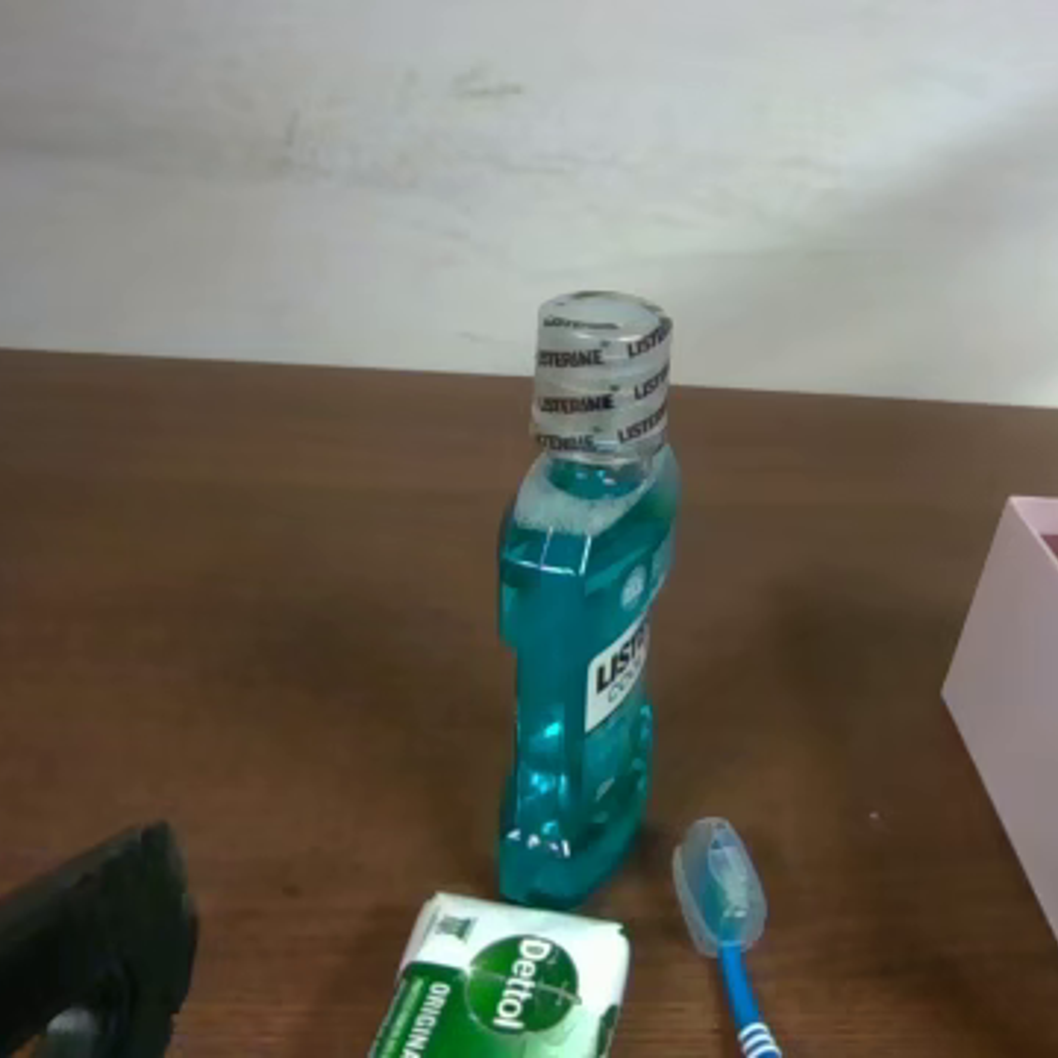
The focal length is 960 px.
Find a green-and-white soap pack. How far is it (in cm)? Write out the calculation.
Position in the image: (512, 974)
Endpoints: (399, 973), (620, 1011)
Size in pixels = sqrt((620 - 399)**2 + (1011 - 973)**2) = 224 px
Actual size ~ 5.4 cm
Depth = focal length * actual size / size in pixels = 960 * 5.4 / 224 = 23.1 cm
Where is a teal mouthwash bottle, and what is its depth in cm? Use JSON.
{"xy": [589, 518], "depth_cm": 22.2}
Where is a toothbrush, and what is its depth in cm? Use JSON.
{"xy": [712, 877], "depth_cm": 27.6}
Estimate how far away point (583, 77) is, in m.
0.533
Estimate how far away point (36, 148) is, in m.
0.532
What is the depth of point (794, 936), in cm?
28.4
